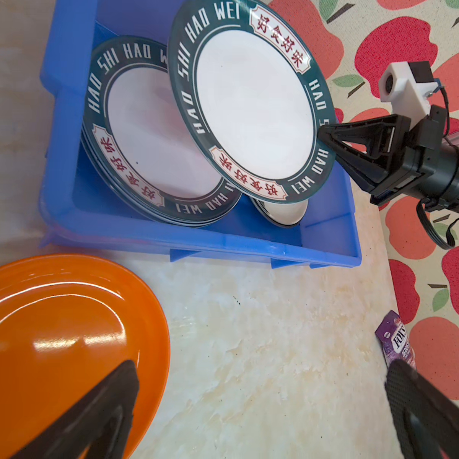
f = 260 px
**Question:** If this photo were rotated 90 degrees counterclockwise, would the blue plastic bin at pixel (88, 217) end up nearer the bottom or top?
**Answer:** bottom

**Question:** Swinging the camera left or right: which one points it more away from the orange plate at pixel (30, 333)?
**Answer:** right

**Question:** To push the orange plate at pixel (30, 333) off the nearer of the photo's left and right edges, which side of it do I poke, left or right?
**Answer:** right

